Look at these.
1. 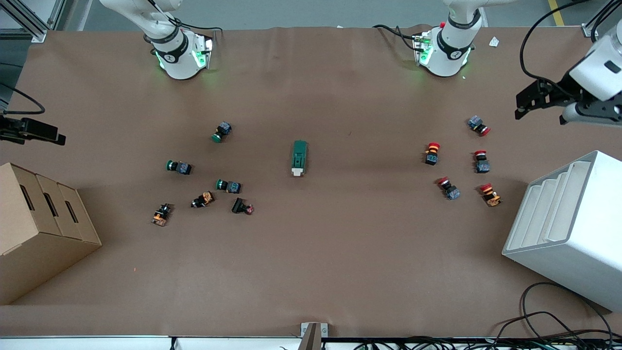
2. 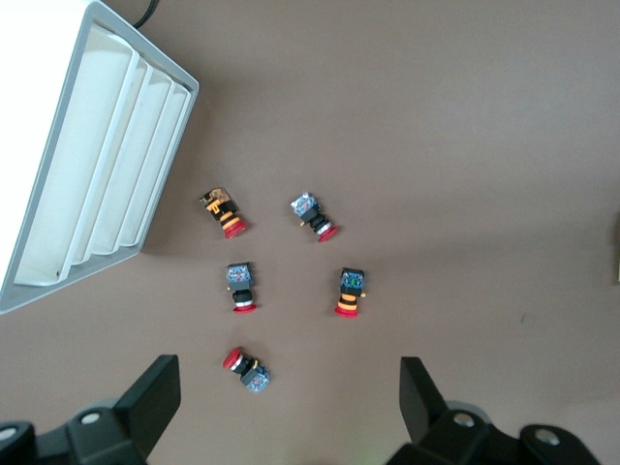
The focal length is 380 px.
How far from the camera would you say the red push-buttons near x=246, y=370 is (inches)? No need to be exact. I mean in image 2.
24 in
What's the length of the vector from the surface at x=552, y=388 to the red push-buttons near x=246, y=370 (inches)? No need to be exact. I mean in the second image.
21 in
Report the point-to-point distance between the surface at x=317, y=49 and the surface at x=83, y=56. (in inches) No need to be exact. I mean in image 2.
13 in
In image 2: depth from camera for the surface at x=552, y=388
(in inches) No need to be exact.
26 in
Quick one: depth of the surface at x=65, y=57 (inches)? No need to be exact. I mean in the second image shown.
11 in
